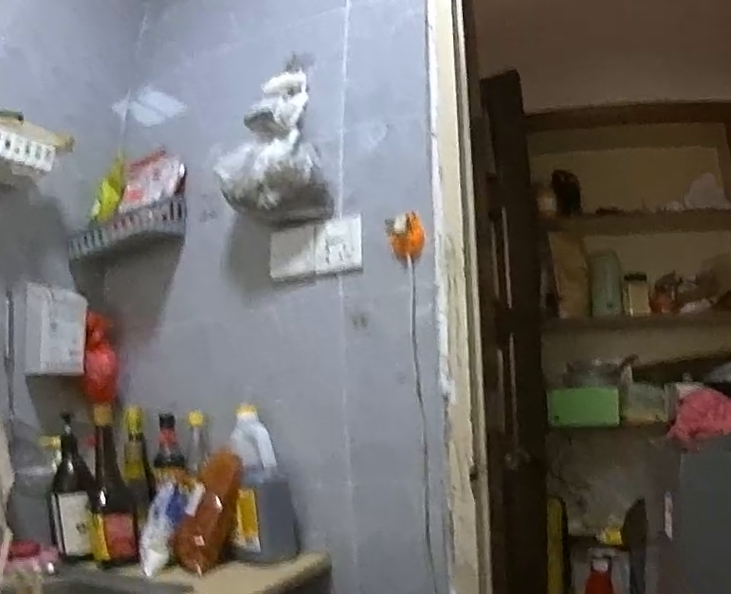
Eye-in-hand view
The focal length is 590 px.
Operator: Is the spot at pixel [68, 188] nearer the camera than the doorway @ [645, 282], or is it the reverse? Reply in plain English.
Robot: The spot at pixel [68, 188] sits closer.
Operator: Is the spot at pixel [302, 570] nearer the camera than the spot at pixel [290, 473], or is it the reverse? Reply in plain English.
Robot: The spot at pixel [302, 570] sits closer.
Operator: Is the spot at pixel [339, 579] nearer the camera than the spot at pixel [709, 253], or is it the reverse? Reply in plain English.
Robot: The spot at pixel [339, 579] sits closer.
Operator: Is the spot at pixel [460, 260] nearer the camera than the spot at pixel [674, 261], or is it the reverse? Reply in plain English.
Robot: The spot at pixel [460, 260] sits closer.
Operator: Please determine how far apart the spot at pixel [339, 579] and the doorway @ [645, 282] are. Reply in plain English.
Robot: Just about 1.627 metres.
